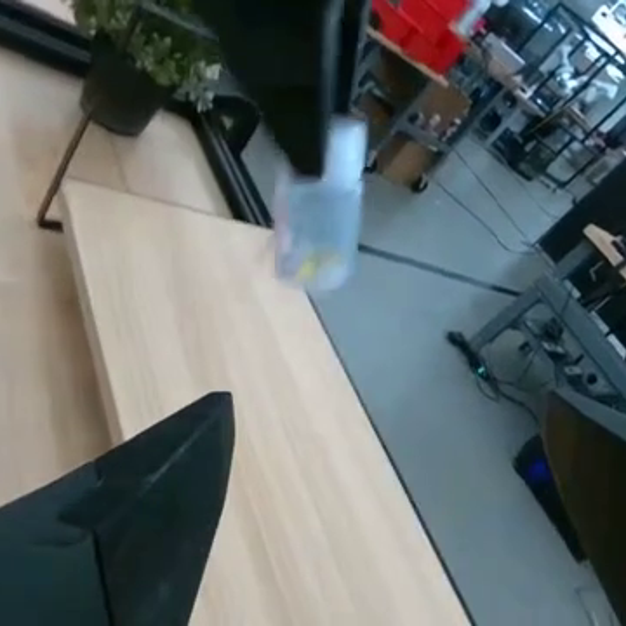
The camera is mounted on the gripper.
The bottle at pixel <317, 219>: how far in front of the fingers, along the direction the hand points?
Something like 109 mm.

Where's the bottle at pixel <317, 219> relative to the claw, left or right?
The bottle at pixel <317, 219>? left.

